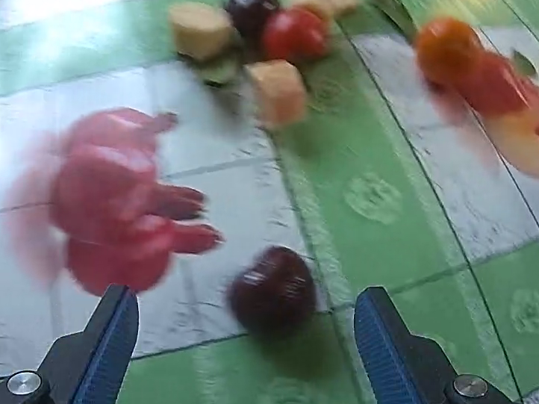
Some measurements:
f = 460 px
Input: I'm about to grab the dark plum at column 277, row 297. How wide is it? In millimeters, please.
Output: 28 mm
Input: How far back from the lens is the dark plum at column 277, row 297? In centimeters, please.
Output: 13.8 cm
